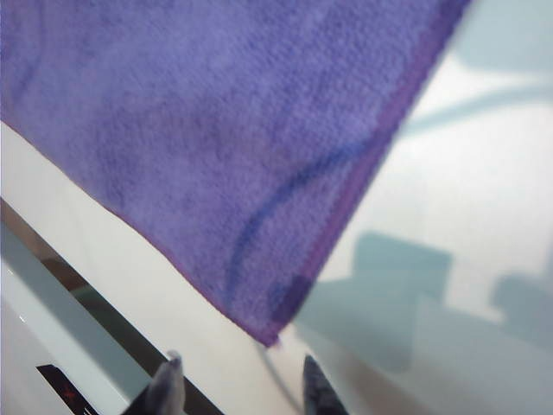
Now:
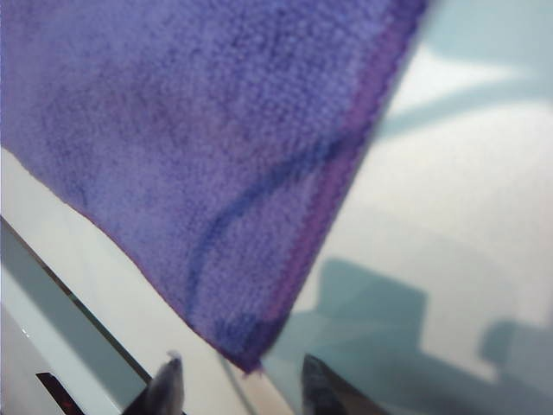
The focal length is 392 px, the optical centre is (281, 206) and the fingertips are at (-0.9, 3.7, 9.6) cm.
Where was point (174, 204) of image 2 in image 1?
[211, 207]
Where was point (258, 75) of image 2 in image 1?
[303, 113]
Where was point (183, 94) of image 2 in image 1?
[238, 123]
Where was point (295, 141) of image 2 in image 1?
[326, 160]
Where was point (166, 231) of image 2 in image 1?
[202, 229]
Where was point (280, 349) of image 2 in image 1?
[301, 322]
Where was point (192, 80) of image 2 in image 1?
[248, 113]
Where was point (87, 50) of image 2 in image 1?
[153, 82]
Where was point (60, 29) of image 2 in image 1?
[119, 61]
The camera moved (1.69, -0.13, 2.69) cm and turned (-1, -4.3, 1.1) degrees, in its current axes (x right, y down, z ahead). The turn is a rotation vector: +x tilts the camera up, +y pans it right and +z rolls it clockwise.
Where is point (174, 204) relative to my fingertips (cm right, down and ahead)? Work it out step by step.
In image 1: (211, 207)
Lens distortion: small
With the camera's turn undone = (211, 207) rotated by (1, 4.3, -1.1) degrees = (241, 201)
Disparity in x = 241 - 174 = 67 px
Pixels from centre = 241 - 281 = -40 px
Depth = (focal length · move right - pixels from centre · move ahead) / disparity = (392 · 1.69 - (-40) · 2.69) / 67 = (662.48 - (-107.6)) / 67 = 770.08 / 67 = 11.5 cm
Right of the camera = (x - centre x) · depth / focal length = (174 - 281) · 11.5 / 392 = -3.1 cm
Down from the camera = (y - centre y) · depth / focal length = (204 - 206) · 11.5 / 392 = -0.1 cm
Offset = (right, down, depth) - fingertips = (-3.1, -0.1, 11.5) - (-0.9, 3.7, 9.6) = (-2.2, -3.8, 1.9) cm
Would the fingertips close on that exact spot? no
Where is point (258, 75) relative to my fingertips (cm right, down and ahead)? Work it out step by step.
In image 1: (303, 113)
Lens distortion: small
With the camera's turn undone = (303, 113) rotated by (1, 4.3, -1.1) degrees = (331, 104)
Disparity in x = 331 - 258 = 73 px
Pixels from centre = 331 - 281 = 50 px
Depth = (focal length · move right - pixels from centre · move ahead) / disparity = (392 · 1.69 - 50 · 2.69) / 73 = (662.48 - 134.5) / 73 = 527.98 / 73 = 7.2 cm
Right of the camera = (x - centre x) · depth / focal length = (258 - 281) · 7.2 / 392 = -0.4 cm
Down from the camera = (y - centre y) · depth / focal length = (75 - 206) · 7.2 / 392 = -2.4 cm
Offset = (right, down, depth) - fingertips = (-0.4, -2.4, 7.2) - (-0.9, 3.7, 9.6) = (0.5, -6.1, -2.4) cm
Would the fingertips close on that exact spot? no
